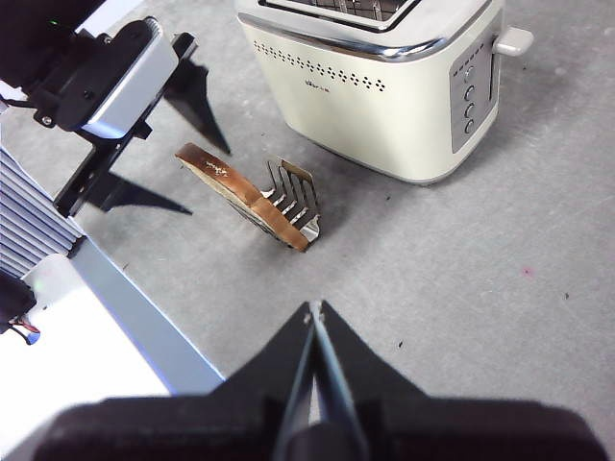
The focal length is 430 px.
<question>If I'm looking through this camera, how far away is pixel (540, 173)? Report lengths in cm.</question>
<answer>44.4</answer>
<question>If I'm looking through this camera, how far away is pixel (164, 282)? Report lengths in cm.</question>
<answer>50.4</answer>
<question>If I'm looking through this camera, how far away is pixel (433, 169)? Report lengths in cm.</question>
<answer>43.8</answer>
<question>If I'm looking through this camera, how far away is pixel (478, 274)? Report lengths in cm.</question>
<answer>40.6</answer>
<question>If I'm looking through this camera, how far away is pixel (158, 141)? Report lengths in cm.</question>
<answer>64.9</answer>
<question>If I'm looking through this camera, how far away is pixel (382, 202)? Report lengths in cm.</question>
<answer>48.0</answer>
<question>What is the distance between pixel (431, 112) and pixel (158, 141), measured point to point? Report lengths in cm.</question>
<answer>43.4</answer>
